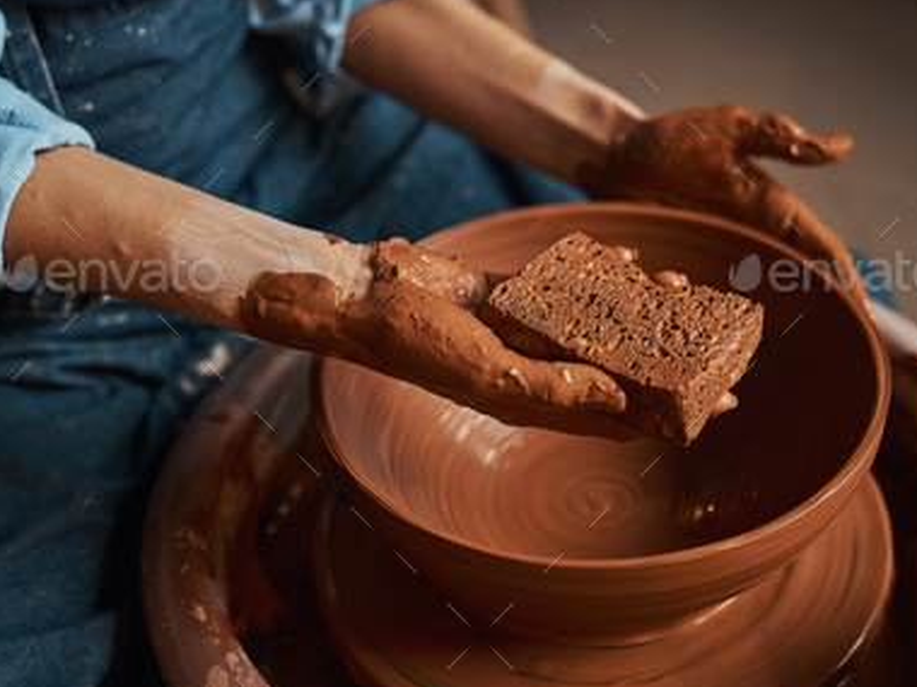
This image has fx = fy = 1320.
Estimate the physical length of the brown sponge from the picture. Reply in plain English. Answer: My estimate is 11 cm.
What depth does the camera see the brown sponge at? Reply in plain English. Answer: About 58 cm from the camera.
What's the real length of the brown clay bowl rim, longest dimension? Reply in plain English. Answer: Best guess, 24 cm.
How far from the camera would you say the brown clay bowl rim is? Reply in plain English. Answer: I'd estimate 53 cm.
Check whether the width of the clay bowl at (616, 492) is under 11 cm. Answer: No
How far is the clay bowl at (616, 492) from where the picture was taken? Reply in plain English. Answer: About 68 cm.
